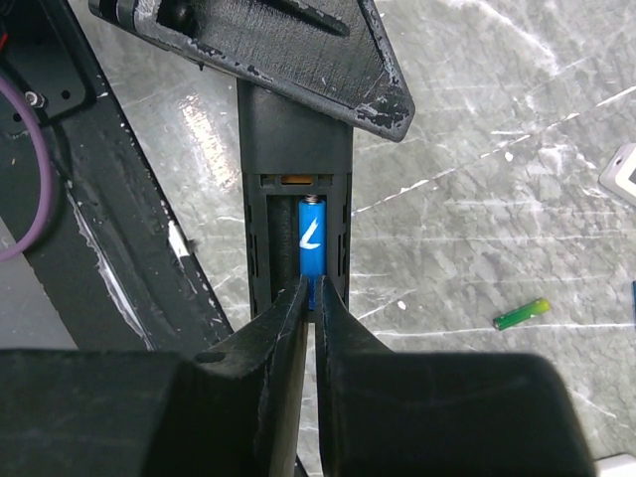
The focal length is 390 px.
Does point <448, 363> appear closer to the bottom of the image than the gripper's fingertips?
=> Yes.
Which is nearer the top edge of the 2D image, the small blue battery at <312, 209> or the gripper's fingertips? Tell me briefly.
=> The small blue battery at <312, 209> is closer to the top edge than the gripper's fingertips.
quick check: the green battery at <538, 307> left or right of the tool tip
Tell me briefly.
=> Should be right.
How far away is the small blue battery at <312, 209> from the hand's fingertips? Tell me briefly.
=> My estimate: 0.029 m.
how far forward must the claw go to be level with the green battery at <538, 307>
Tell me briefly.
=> Roughly 0.075 m ahead of the tips.
